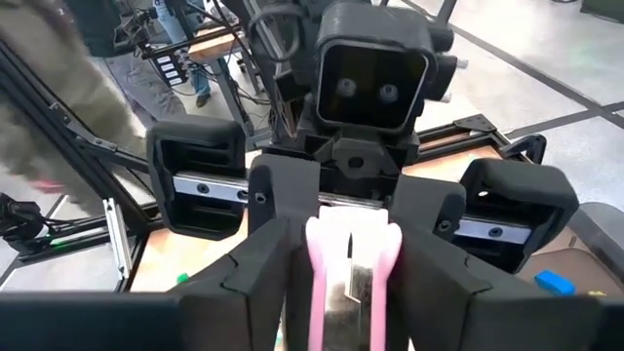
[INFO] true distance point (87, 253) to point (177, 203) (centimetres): 64.9
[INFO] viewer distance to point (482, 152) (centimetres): 59.7
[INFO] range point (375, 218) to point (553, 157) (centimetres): 199.9
